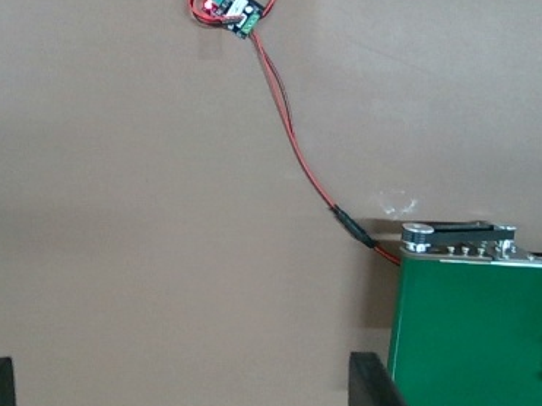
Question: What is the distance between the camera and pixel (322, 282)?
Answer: 0.598 m

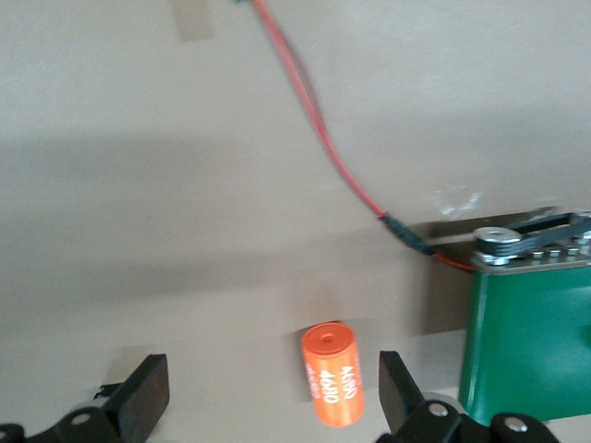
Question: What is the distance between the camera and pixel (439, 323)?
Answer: 0.347 m

